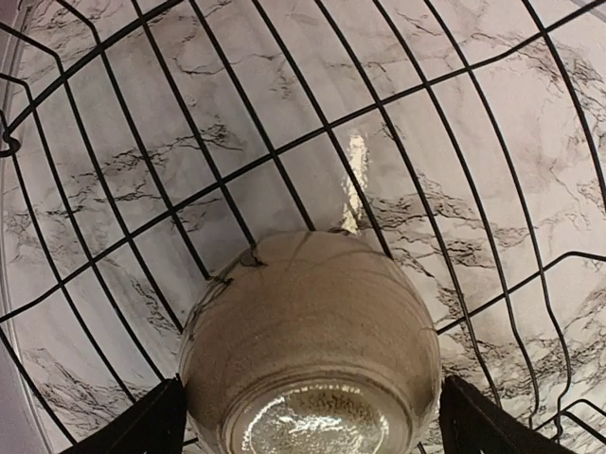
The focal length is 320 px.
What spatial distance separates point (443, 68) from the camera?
0.15 m

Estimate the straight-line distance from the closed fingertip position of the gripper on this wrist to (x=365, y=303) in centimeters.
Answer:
3.6

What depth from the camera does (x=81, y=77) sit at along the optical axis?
0.14 meters

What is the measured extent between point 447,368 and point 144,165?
0.713 feet

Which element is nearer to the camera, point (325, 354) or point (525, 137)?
point (325, 354)

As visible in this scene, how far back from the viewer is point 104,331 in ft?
0.54

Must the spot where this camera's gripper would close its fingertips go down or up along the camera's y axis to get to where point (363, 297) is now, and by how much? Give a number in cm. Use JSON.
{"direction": "up", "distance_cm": 3.2}

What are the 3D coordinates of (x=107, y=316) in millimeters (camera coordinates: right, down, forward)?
(-123, 50, 164)

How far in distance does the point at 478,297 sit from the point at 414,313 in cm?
9.5

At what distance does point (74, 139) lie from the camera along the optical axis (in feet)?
0.49

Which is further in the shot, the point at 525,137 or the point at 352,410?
the point at 525,137

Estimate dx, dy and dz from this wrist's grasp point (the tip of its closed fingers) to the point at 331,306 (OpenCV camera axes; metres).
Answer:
(0.006, -0.030, 0.005)

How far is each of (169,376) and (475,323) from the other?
0.19 m

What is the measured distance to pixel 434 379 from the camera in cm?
9.8

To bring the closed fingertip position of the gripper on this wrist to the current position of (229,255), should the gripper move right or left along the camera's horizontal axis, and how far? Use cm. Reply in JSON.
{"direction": "left", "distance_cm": 4.2}

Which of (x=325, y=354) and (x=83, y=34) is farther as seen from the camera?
(x=83, y=34)

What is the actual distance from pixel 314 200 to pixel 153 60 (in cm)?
12.1

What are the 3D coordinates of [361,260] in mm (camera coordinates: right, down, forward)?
(19, 10, 115)

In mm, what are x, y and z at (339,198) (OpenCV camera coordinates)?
(15, -18, 162)

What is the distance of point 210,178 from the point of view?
15.7 cm

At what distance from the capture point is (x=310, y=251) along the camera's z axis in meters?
0.12

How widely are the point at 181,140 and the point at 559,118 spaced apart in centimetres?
23.9

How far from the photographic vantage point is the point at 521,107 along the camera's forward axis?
0.525 feet

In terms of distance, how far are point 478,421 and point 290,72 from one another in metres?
0.17

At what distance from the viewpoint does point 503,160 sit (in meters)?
0.16
